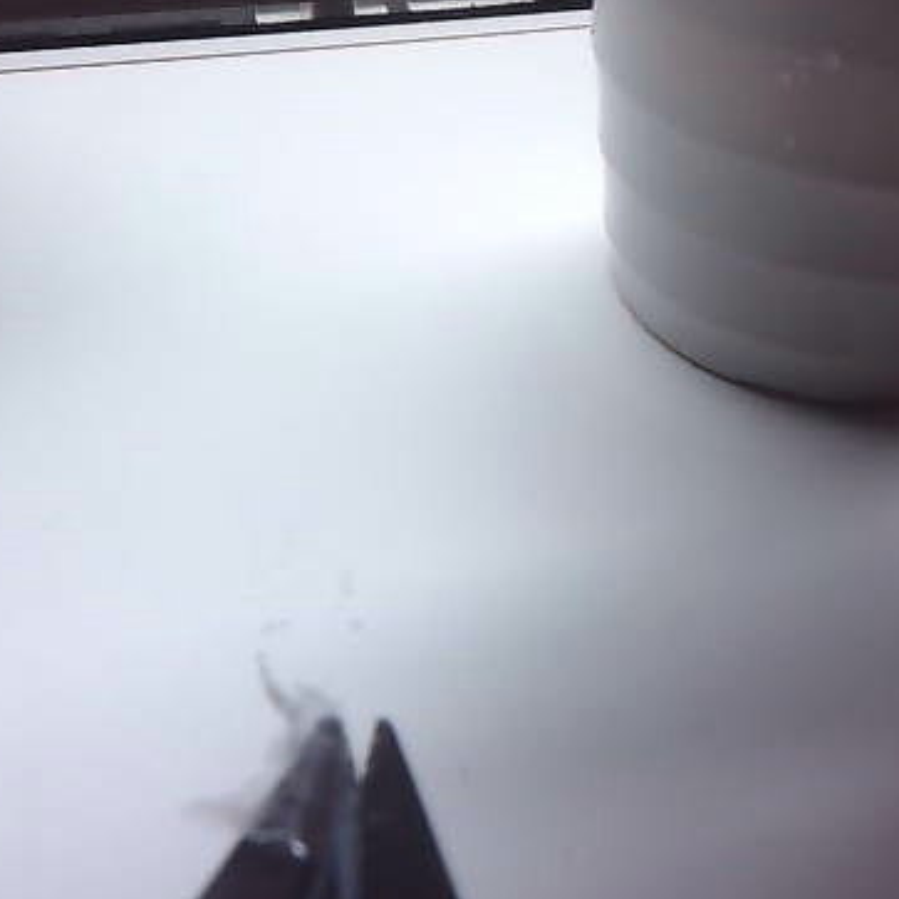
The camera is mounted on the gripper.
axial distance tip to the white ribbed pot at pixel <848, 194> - 0.17 m.
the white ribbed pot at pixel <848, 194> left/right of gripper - Right.
